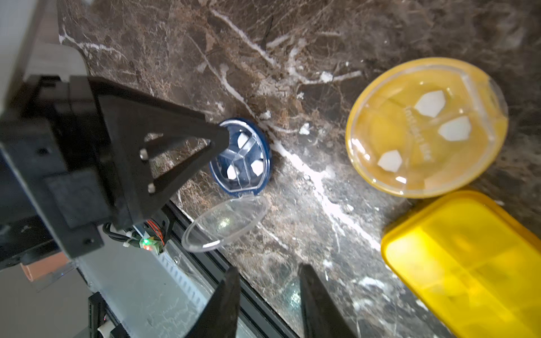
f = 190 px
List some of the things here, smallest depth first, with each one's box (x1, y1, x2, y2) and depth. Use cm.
white pill: [438, 116, 472, 141], 10.7 cm
white pill: [415, 90, 446, 118], 11.3 cm
yellow round pill box: [345, 58, 508, 198], 11.8 cm
white pill: [377, 150, 402, 173], 12.9 cm
white pill: [237, 133, 249, 148], 18.2 cm
white pill: [250, 159, 264, 177], 18.5 cm
blue round pill box: [210, 118, 272, 197], 19.2 cm
white pill: [227, 164, 240, 180], 19.7 cm

